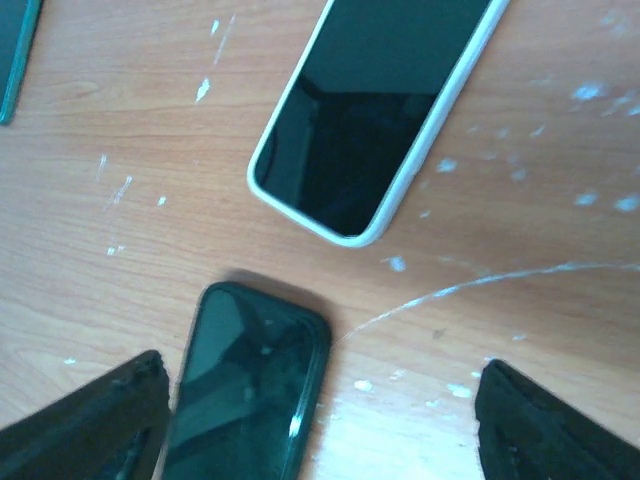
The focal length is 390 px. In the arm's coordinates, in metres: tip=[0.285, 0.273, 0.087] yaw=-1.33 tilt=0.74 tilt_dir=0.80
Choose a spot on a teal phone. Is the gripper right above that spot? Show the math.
Teal phone: at (16, 52)
Where the gripper would land: (409, 335)
Error right in the image ≈ -0.308 m
Error up in the image ≈ 0.213 m
Image right, in the arm's axes = (cos(yaw), sin(yaw)) = (cos(-1.33), sin(-1.33)) = (0.238, -0.971)
Image up, in the arm's axes = (-sin(yaw), cos(yaw)) = (0.971, 0.238)
Move = error right · image right + error up · image up = -0.308 · (0.238, -0.971) + 0.213 · (0.971, 0.238) = (0.134, 0.350) m
Target = tip + move = (0.285, 0.273) + (0.134, 0.350) = (0.419, 0.623) m
Length of the move = √(0.134² + 0.350²) = 0.375 m
Lined up (within 0.02 m)? 0.375 ≥ 0.02, so no
